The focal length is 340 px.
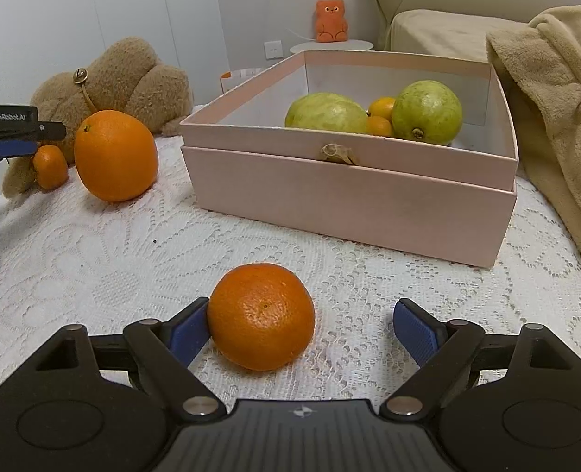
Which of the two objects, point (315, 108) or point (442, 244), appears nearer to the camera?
point (442, 244)

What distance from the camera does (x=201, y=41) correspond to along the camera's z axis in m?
1.275

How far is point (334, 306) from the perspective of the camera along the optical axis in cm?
17.1

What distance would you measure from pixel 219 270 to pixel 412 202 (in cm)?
11.4

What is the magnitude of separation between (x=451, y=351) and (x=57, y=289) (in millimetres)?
237

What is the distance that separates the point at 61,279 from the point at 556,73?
0.389 m

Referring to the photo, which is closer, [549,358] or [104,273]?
[549,358]

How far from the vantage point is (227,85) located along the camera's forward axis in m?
1.521

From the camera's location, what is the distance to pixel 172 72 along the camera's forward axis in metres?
0.323

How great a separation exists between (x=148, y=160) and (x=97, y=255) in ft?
0.284

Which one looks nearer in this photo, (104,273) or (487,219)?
(487,219)

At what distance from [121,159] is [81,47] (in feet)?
2.330

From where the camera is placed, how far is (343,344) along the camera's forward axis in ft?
0.506

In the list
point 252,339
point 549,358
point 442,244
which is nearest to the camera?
point 549,358

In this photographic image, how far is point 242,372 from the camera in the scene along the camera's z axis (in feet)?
0.488

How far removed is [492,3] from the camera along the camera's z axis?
93.8 cm

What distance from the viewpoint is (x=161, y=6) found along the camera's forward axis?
0.946 metres

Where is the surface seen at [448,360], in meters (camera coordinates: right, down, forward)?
(0.036, 0.029, 0.071)

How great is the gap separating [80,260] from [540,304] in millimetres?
298

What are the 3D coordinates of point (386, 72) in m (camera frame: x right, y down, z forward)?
(0.093, -0.161, 0.303)

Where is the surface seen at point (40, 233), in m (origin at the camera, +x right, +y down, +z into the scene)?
(-0.228, 0.000, 0.254)

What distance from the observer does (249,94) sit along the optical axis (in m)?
0.267

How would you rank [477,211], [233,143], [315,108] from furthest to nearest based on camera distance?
[315,108] → [233,143] → [477,211]
